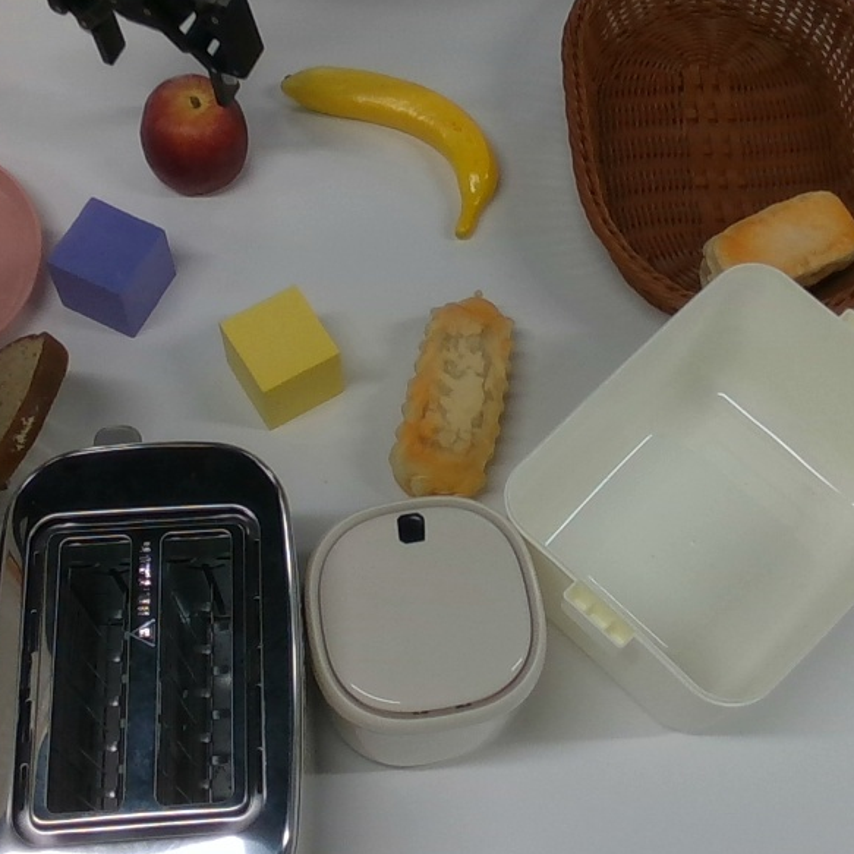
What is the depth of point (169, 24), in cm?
84.3
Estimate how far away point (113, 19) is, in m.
0.91
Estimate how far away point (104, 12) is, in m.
0.86
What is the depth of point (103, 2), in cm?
84.8
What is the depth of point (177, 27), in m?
0.85
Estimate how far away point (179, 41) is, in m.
0.85
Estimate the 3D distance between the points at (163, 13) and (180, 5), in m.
0.02
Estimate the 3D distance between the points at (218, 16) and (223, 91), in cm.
8.8
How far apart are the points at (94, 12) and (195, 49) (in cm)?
7.5
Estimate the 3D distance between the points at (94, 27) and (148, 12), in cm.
8.4
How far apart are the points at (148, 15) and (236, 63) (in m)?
0.06
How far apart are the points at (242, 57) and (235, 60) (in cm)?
0.5
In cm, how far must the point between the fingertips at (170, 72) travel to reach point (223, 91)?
5.1
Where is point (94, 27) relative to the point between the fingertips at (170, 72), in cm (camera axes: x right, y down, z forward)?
-4.7, -2.4, -2.7
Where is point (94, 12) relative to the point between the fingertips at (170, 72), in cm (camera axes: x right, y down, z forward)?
-3.9, -2.4, -6.0
